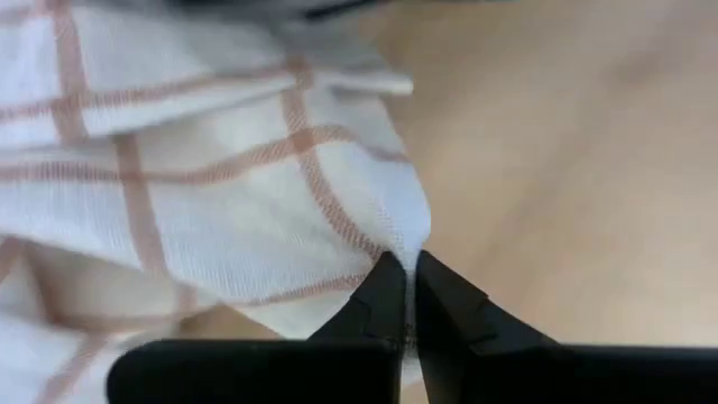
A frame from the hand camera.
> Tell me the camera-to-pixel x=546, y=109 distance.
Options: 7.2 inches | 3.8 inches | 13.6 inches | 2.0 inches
7.2 inches
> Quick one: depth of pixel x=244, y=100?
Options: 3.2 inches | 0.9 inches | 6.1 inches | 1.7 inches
6.1 inches
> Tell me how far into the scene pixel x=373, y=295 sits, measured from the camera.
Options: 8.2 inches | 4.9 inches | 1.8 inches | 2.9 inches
2.9 inches
